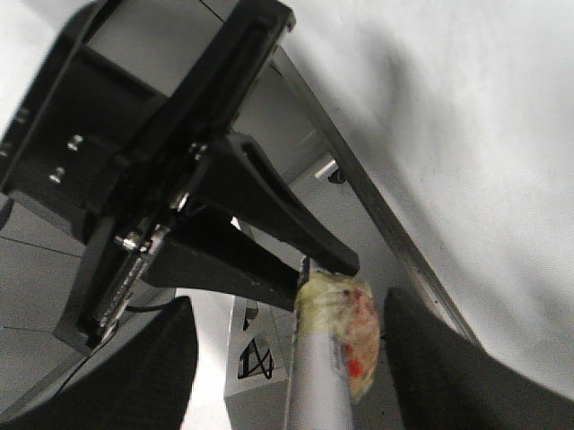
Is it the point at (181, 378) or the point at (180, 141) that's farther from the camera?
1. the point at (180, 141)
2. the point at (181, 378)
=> 1. the point at (180, 141)
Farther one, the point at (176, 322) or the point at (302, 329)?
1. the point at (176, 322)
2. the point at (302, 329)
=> 2. the point at (302, 329)
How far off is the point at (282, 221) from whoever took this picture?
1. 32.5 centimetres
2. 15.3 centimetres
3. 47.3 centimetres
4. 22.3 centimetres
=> 2. 15.3 centimetres
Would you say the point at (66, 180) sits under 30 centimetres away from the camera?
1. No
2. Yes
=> 2. Yes
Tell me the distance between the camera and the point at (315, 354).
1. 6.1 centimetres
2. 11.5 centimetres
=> 2. 11.5 centimetres
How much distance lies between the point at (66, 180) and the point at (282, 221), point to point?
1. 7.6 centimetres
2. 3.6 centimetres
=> 1. 7.6 centimetres
